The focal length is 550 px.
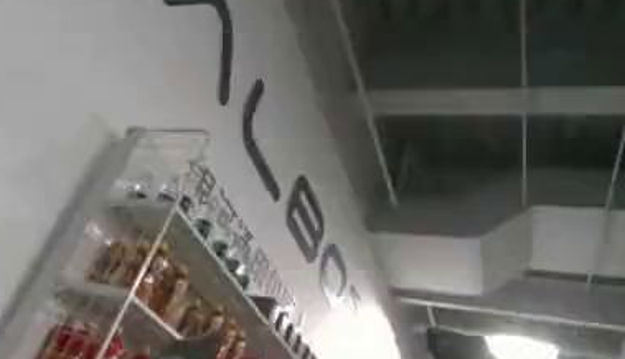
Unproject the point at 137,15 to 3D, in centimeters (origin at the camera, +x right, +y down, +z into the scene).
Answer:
(-66.7, -62.2, 210.6)

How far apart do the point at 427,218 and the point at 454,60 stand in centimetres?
153.9

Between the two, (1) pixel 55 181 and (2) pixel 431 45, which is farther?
(2) pixel 431 45

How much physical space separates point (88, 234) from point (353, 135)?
2.945 metres

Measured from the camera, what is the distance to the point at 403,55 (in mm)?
4375

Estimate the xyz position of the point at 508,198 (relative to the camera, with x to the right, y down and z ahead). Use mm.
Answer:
(1759, 175, 4934)

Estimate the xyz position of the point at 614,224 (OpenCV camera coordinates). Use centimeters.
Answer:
(256.6, 38.9, 465.8)

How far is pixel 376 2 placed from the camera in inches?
174.45

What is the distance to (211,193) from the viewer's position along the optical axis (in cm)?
262.7

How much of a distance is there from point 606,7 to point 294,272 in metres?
2.837

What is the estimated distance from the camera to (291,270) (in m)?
3.533

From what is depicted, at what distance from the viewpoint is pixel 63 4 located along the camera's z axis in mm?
1781

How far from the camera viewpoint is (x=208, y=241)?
189.6 centimetres

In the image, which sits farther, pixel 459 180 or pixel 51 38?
pixel 459 180

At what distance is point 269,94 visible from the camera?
10.285 feet

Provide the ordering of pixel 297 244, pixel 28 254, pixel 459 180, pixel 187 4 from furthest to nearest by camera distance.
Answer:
pixel 459 180
pixel 297 244
pixel 187 4
pixel 28 254

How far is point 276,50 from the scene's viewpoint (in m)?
3.170

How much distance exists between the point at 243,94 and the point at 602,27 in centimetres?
268.8

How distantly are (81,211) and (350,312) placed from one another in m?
3.282

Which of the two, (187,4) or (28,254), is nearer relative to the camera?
(28,254)

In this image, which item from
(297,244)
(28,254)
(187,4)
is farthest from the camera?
(297,244)

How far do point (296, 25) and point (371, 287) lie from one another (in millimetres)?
2844

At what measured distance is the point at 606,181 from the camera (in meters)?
4.712
